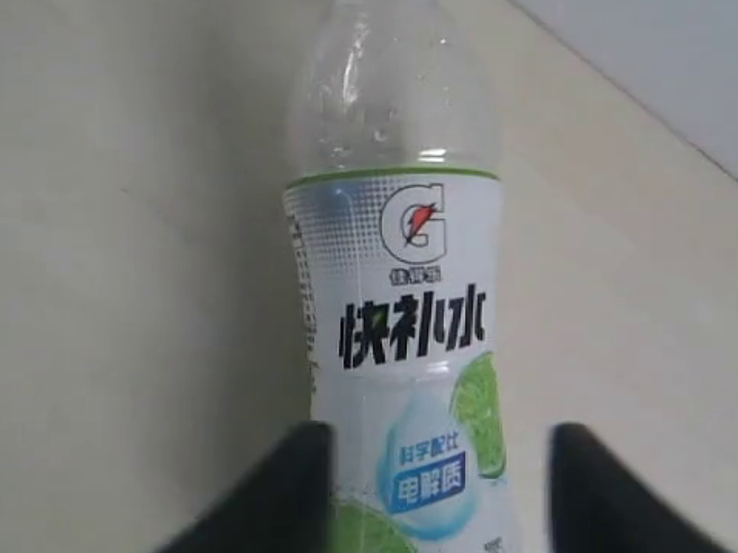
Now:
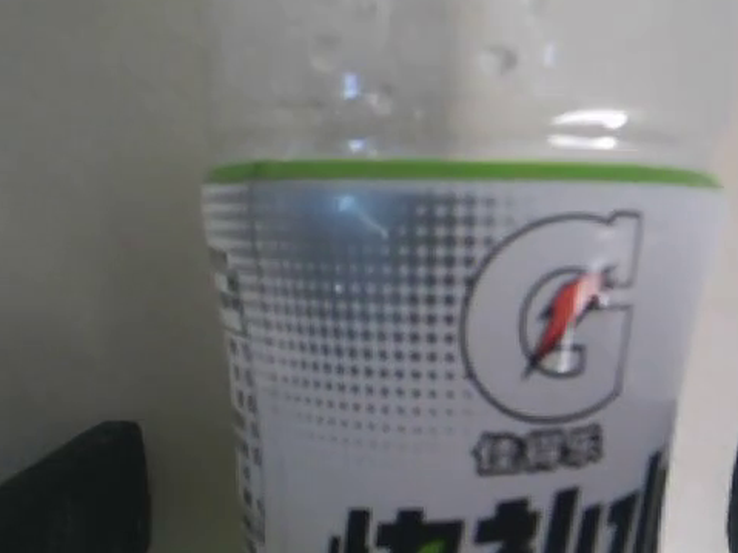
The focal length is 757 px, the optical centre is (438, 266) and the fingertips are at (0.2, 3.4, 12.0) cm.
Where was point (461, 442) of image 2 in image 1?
[384, 273]
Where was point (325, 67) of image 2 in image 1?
[325, 141]
